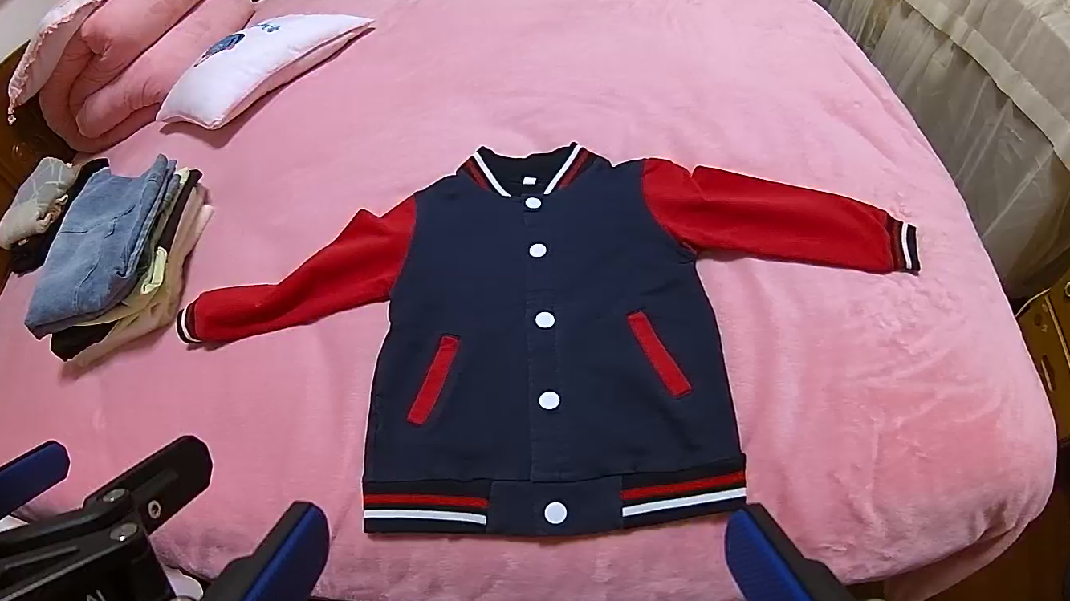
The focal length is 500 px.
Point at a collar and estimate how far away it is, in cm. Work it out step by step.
Location: (540, 173)
Endpoints: (466, 173), (584, 167)
Span in pixels = sqrt((584 - 466)**2 + (173 - 167)**2) = 118 px
True span ~ 13.6 cm
Distance from the camera = focal length * true span / span in pixels = 500 * 13.6 / 118 = 57.6 cm
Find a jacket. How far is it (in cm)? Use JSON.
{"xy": [554, 390], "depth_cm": 41.1}
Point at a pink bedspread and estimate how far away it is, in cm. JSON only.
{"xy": [897, 427], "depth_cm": 35.0}
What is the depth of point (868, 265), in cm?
41.6
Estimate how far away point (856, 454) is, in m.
0.35
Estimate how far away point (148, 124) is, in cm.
92.1
